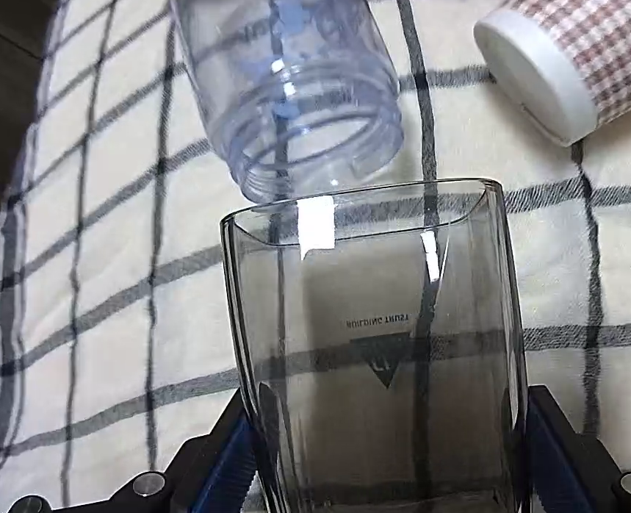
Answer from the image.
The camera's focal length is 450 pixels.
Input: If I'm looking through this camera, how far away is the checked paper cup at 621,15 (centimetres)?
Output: Around 9.4 cm.
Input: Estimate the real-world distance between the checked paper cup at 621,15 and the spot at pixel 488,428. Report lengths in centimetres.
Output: Around 11.8 cm.
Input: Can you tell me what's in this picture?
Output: A gripper's two dark fingers hold a clear, smoky-looking container above a white cloth with dark grid lines, with another clear container and a checked object with a white end lying nearby.
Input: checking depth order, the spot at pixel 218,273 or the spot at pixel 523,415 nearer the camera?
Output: The spot at pixel 523,415.
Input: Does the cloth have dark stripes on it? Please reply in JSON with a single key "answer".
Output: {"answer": "yes"}
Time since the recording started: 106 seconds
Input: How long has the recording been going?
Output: 106 seconds
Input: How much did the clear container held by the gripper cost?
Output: Can't tell from the photo.
